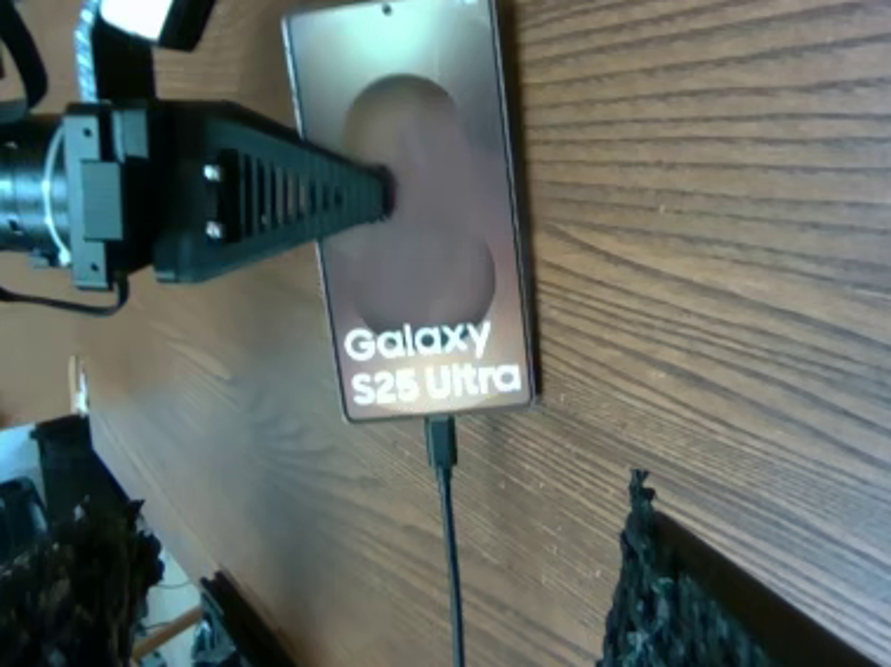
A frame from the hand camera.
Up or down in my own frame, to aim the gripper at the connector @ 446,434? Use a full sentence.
In the gripper frame, pointing straight at the connector @ 446,434 requires the gripper to move down.
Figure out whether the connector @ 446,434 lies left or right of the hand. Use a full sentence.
Relative to the gripper, the connector @ 446,434 is on the right.
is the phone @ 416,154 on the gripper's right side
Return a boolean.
True
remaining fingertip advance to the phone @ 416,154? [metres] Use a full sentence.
The gripper's remaining advance to be level with the phone @ 416,154 is 0.210 m.
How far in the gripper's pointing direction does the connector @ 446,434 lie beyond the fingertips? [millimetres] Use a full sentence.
Along the tool axis, the connector @ 446,434 sits beyond the tool tip by 197 mm.
